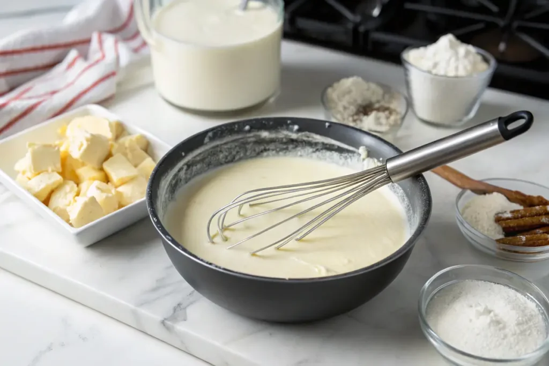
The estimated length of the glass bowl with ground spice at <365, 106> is 0.08 m.
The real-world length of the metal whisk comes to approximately 0.26 m.
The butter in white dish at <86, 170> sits 0.81 m from the camera.
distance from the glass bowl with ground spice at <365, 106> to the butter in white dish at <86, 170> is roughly 0.28 m
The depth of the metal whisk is 0.73 m.
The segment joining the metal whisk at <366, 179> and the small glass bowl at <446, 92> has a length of 0.21 m.
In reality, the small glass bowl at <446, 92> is 0.08 m wide.
